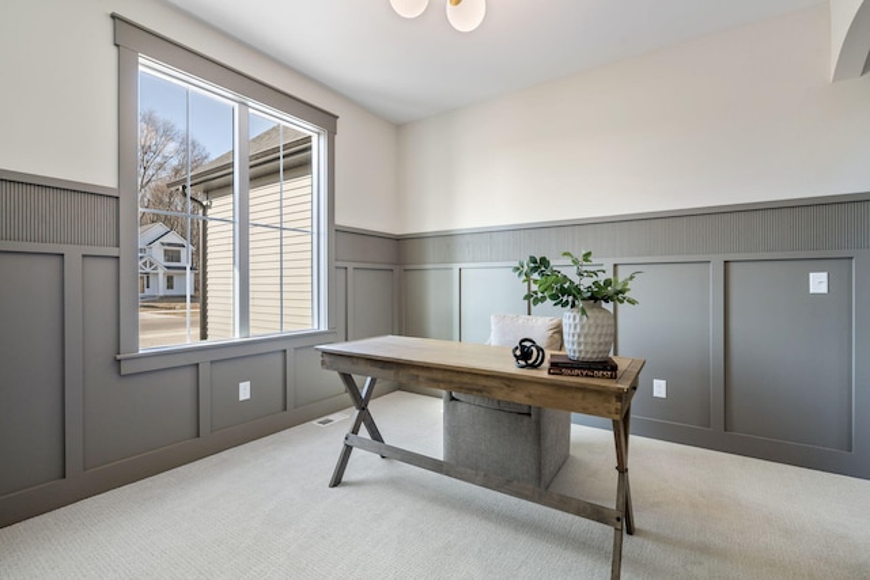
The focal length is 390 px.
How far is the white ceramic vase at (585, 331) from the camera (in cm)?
151.4
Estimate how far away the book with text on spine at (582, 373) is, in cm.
144.1
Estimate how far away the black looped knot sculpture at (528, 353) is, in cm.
164.4
